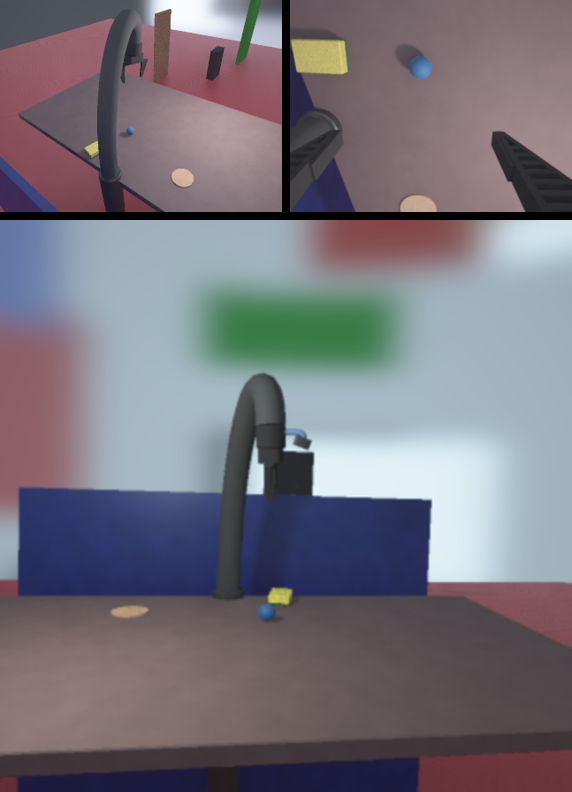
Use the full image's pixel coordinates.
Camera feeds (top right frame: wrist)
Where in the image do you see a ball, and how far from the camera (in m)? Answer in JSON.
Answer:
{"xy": [420, 67], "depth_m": 0.364}

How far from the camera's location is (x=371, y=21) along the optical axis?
0.384 metres

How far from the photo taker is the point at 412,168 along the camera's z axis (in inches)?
18.90

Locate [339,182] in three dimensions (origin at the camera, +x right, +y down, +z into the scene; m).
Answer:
(-0.396, 0.327, 0.943)

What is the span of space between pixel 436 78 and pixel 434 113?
7.0 centimetres

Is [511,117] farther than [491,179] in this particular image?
No

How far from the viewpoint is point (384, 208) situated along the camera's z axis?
1.723 feet

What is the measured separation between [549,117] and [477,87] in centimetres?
15.1

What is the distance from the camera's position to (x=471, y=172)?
1.546ft

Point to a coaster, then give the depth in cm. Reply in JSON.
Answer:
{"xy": [417, 204], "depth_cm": 50.8}

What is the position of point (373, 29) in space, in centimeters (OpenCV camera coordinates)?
(-10.2, -13.6, 38.8)

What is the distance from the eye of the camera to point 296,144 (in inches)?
13.73

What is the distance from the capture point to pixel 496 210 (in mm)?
500

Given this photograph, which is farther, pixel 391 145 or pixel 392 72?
pixel 391 145

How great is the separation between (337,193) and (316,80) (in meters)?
0.661

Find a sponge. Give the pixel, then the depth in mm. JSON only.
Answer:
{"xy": [320, 56], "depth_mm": 385}

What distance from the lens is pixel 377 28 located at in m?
0.387

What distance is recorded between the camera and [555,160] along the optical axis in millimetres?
446

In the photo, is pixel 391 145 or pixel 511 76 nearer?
pixel 511 76

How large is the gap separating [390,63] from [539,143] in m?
0.332
